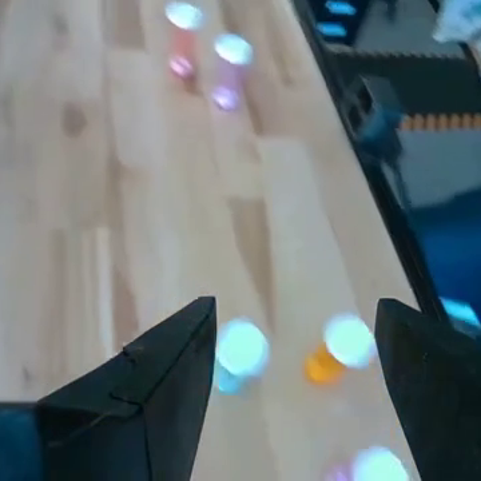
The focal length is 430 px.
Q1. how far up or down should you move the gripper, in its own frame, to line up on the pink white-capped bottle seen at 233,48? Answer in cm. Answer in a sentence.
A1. The up/down move of the end effector in its own frame that lines it up with the pink white-capped bottle seen at 233,48 is 8.6 centimeters up.

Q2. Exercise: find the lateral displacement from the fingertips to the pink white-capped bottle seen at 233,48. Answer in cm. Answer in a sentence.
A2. In the left-right direction, the pink white-capped bottle seen at 233,48 is displaced from the claw by 3.8 centimeters left.

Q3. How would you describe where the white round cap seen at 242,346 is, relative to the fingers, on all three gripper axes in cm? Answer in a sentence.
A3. The gripper-frame move from the fingertips to the white round cap seen at 242,346 is 2.2 centimeters left, 7.7 centimeters down and 10.4 centimeters forward.

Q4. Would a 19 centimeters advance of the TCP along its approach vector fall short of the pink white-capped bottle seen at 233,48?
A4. Yes.

